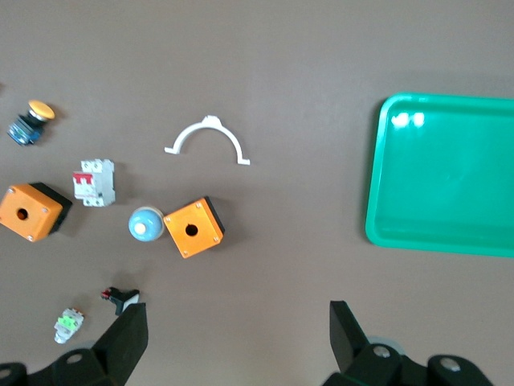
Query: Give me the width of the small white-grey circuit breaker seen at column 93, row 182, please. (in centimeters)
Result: around 6.6 centimeters
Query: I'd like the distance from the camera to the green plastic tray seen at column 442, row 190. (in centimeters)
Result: around 55.2 centimeters
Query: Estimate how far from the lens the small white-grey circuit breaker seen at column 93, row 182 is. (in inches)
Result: around 20.3 inches
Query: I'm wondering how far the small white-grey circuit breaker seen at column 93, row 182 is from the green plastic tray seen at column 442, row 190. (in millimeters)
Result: around 605 millimeters
